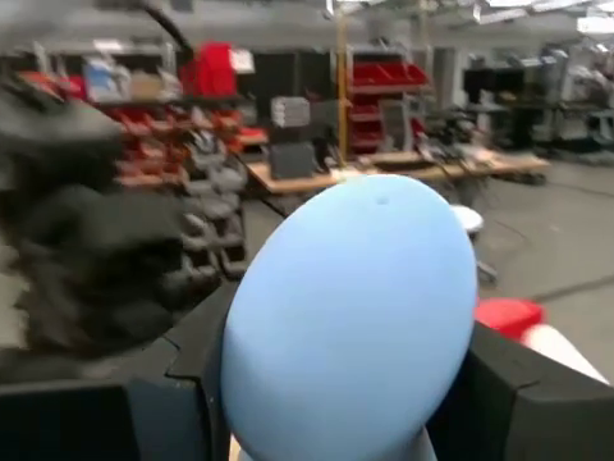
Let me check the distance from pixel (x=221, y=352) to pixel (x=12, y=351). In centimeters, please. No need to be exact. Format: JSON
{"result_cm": 15}
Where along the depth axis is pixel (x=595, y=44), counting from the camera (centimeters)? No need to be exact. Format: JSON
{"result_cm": 512}
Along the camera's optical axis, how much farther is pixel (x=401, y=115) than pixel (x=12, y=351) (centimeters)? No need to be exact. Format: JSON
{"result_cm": 424}
